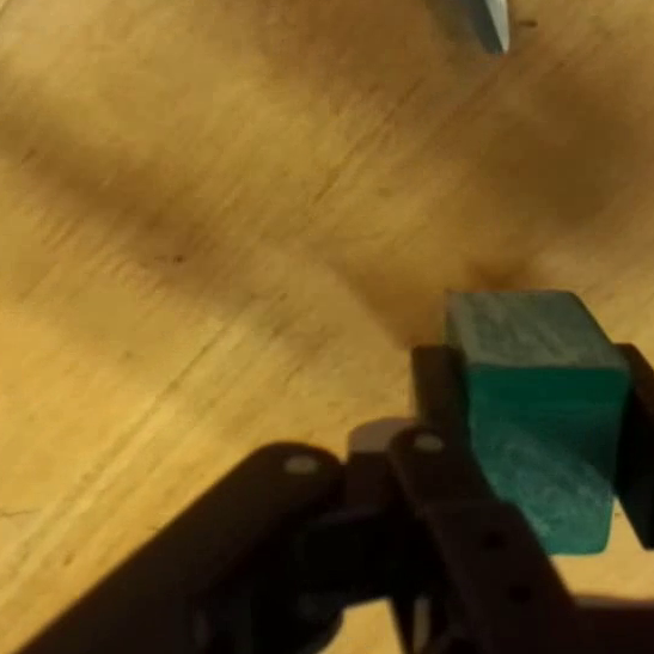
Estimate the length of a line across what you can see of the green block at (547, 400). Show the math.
True size: about 5.2 cm
Opposite edges: (524, 292), (581, 555)
Apparent size = sqrt((581 - 524)^2 + (555 - 292)^2) = 269 px
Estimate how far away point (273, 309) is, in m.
0.199
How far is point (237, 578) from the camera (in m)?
0.098
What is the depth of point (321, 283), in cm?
19.7
